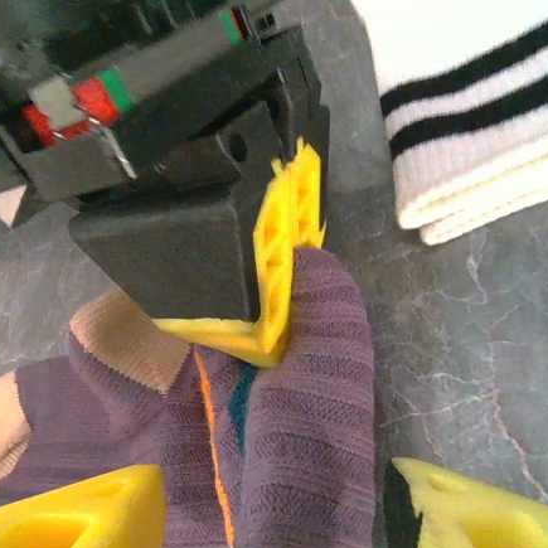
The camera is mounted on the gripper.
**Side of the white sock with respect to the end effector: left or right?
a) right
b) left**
a

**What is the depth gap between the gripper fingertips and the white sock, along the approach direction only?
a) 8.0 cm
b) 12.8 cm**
a

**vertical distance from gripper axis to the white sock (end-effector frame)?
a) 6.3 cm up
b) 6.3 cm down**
a

